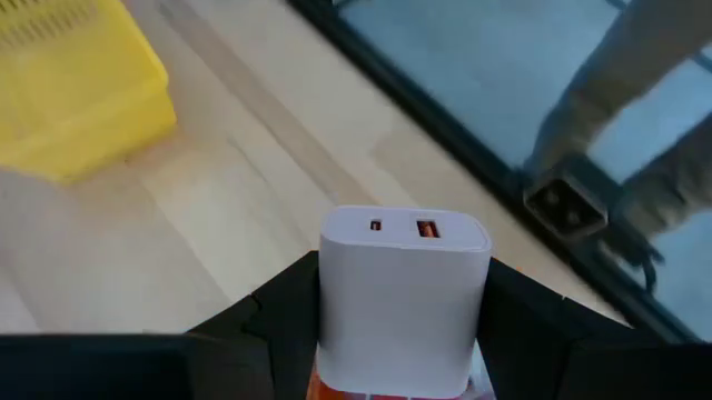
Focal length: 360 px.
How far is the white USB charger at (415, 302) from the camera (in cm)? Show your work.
Actual size: about 3.8 cm
Endpoints: (319, 302), (481, 302)
Size in the image = 481 - 319 = 162 px
Distance from the camera = focal length * actual size / size in the image = 360 * 3.8 / 162 = 8.4 cm
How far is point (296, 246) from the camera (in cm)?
25.1
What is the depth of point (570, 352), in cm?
6.0
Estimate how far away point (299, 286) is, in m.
0.080
